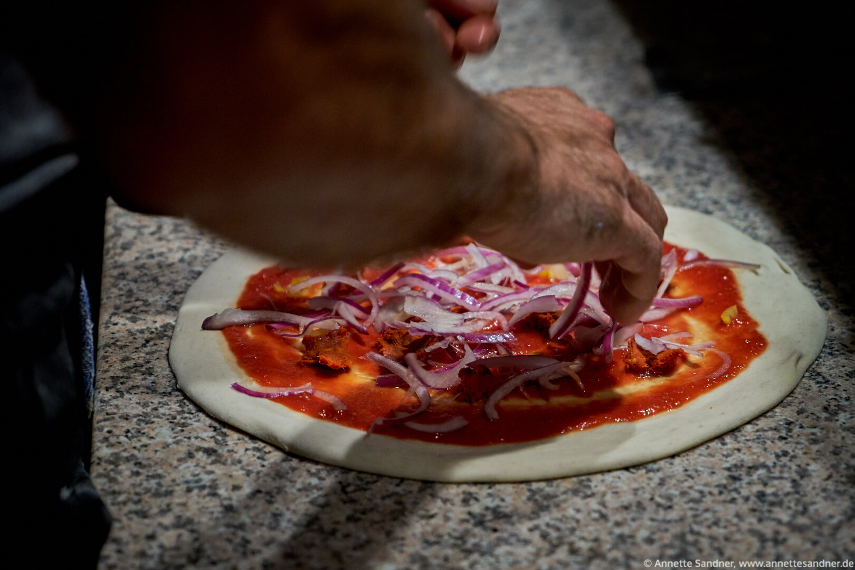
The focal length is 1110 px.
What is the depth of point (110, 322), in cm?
62.2
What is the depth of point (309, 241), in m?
0.406
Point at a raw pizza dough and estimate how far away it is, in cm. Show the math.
Pixel: (518, 459)
Opposite edges: (200, 402), (816, 357)
Span in pixels = √((816 − 200)² + (402 − 357)²) = 618 px
Real span ≈ 29.8 cm
Distance = focal length × real span ÷ span in pixels = 1110 × 29.8 ÷ 618 = 53.5 cm
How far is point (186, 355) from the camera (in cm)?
58.0
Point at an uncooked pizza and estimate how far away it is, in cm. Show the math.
Pixel: (493, 357)
Opposite edges: (175, 368), (822, 342)
Span in pixels = √((822 − 175)² + (368 − 342)²) = 648 px
Real span ≈ 33.2 cm
Distance = focal length × real span ÷ span in pixels = 1110 × 33.2 ÷ 648 = 56.9 cm
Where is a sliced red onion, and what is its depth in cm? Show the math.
Pixel: (249, 318)
Opposite edges: (202, 321), (310, 319)
Span in pixels = √((310 − 202)² + (321 − 319)²) = 108 px
Real span ≈ 5.9 cm
Distance = focal length × real span ÷ span in pixels = 1110 × 5.9 ÷ 108 = 60.6 cm
